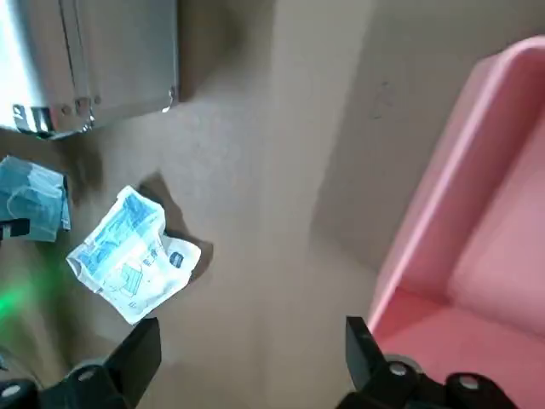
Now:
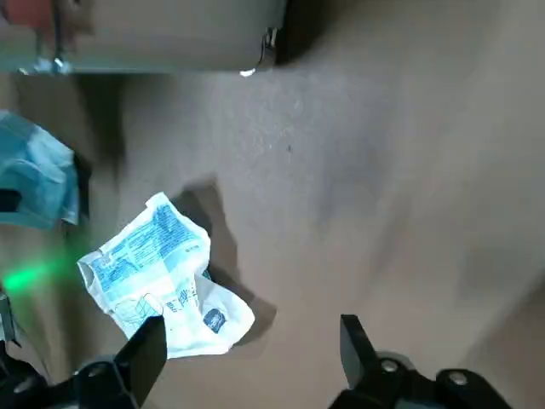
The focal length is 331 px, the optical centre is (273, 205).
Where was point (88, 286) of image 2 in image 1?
[78, 275]
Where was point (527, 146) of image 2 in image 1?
[296, 124]
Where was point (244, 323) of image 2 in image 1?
[195, 256]
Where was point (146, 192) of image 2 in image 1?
[114, 192]
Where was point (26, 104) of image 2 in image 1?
[3, 148]
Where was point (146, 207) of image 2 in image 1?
[117, 199]
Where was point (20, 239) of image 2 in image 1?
[3, 260]
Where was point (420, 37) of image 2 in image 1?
[243, 83]
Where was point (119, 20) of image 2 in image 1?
[109, 104]
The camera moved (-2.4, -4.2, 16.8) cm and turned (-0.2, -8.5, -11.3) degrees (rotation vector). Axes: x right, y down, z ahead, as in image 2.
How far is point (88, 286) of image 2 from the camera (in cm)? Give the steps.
Match in image 1: (78, 275)
Lens distortion: small
Corrected for the turn = (78, 275) rotated by (0.2, 8.5, 11.3) degrees = (130, 237)
Parallax in y = 237 - 286 = -49 px
Pixels from centre = 237 - 205 = 32 px
Depth = (focal length * move down - pixels from centre * move ahead) / parallax = (331 * (-4.2) - 32 * 16.8) / (-49) = (-1390.2 - 537.6) / (-49) = -1927.8 / (-49) = 39.3 cm
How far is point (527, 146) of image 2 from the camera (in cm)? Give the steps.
Match in image 1: (296, 124)
Lens distortion: small
Corrected for the turn = (296, 124) rotated by (0.2, 8.5, 11.3) degrees = (362, 132)
Parallax in x = 362 - 527 = -165 px
Pixels from centre = 362 - 273 = 89 px
Depth = (focal length * move right - pixels from centre * move ahead) / parallax = (331 * (-2.4) - 89 * 16.8) / (-165) = (-794.4 - 1495.2) / (-165) = -2289.6 / (-165) = 13.9 cm
